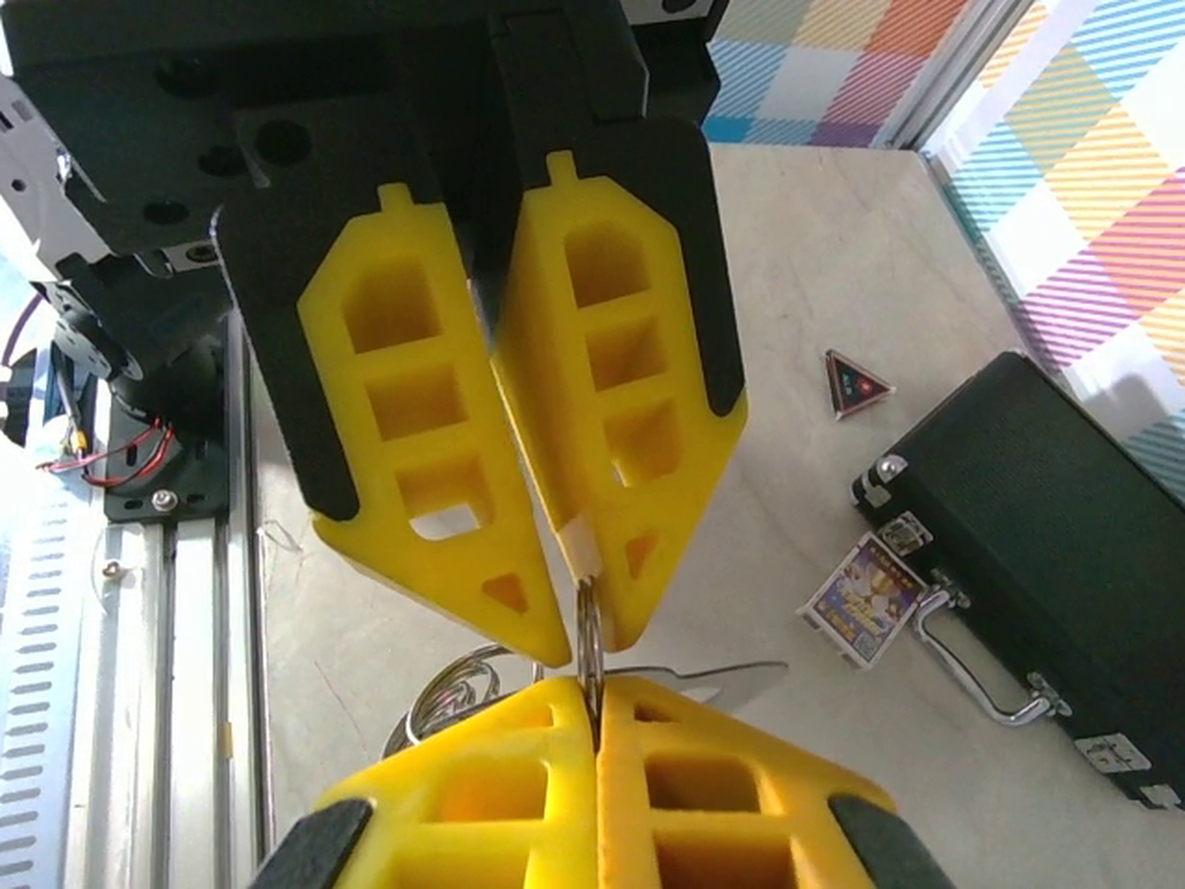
What does the small picture card located at (858, 597) measure across?
about 0.062 m
How far do you reckon the small picture card located at (858, 597) is from the black case located at (1056, 528)?
about 0.157 m
the depth at the dark red triangular badge located at (854, 382)?
about 0.631 m
